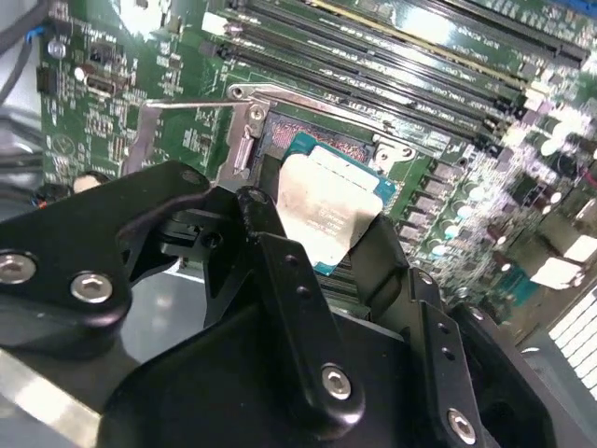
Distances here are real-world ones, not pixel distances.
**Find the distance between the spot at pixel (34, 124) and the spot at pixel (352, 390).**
235 millimetres.

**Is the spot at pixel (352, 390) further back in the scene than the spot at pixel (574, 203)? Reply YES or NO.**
NO.

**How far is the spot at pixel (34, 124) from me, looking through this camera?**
212 millimetres.

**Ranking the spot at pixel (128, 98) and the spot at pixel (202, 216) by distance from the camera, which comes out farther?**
The spot at pixel (128, 98).

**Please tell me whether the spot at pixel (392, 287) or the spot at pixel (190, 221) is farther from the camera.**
The spot at pixel (392, 287).

